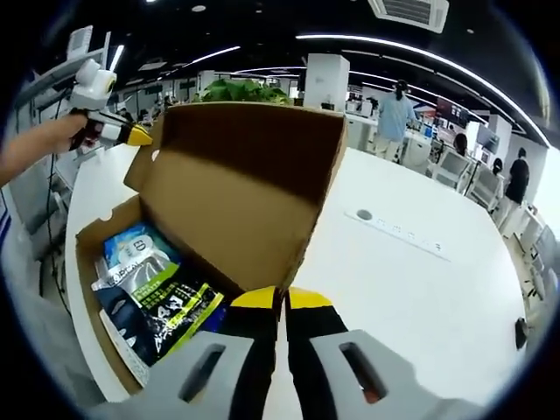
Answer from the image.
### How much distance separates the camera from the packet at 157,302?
approx. 5.6 inches

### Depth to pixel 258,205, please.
approx. 6.8 inches

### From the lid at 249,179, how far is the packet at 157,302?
approx. 6.5 inches

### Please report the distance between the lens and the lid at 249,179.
approx. 7.2 inches

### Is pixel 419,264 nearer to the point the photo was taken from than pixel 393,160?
yes

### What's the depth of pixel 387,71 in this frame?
approx. 154.5 inches

